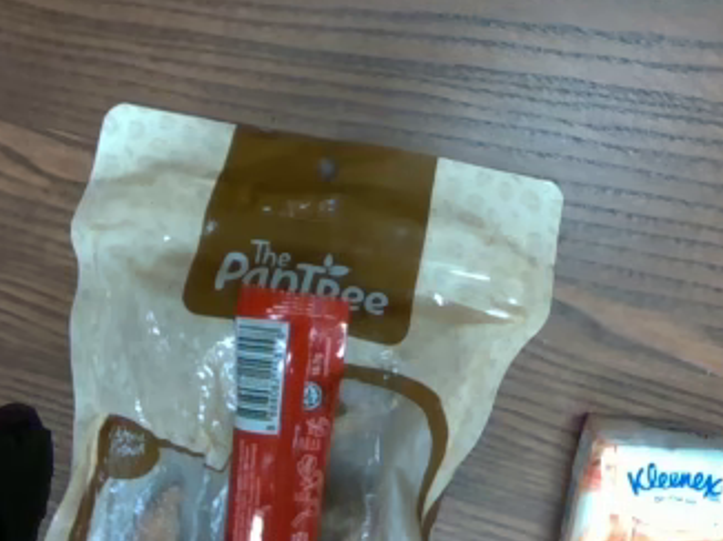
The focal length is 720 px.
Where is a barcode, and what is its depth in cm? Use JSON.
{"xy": [258, 333], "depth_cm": 21.2}
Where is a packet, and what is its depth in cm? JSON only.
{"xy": [653, 526], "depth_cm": 22.3}
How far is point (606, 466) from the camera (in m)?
0.225
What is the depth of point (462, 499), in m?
0.248
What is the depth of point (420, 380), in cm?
22.0
